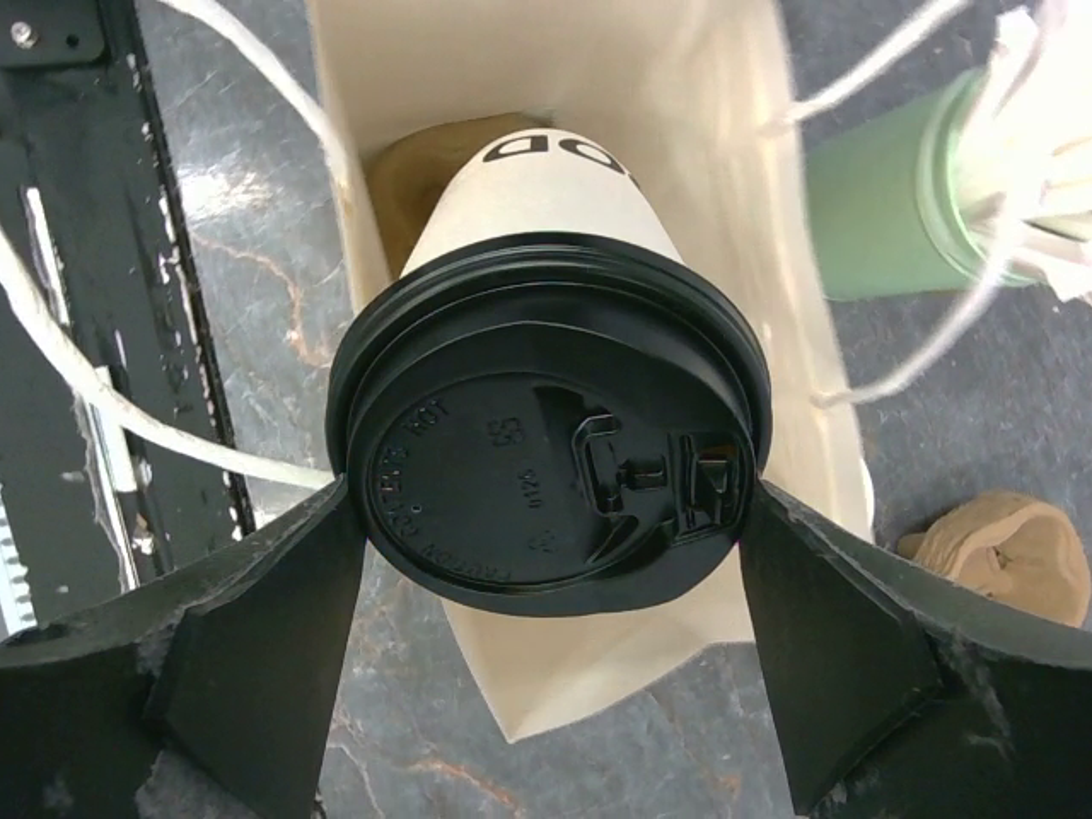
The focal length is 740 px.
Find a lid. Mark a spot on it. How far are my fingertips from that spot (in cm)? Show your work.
Where the fingertips would meet: at (551, 495), depth ≈ 15.0 cm
Lid: at (550, 396), depth ≈ 12.7 cm
Ahead = object depth − fingertip depth = 12.7 − 15.0 = -2.3 cm
Right of the fingertips ≈ 0.0 cm
Down from the fingertips ≈ -1.9 cm
Distance = √(ahead² + right² + down²) = √((-2.3)² + 0.0² + (-1.9)²) = 3.0 cm
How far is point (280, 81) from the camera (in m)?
0.410
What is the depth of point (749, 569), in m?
0.140
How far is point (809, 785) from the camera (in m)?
0.107
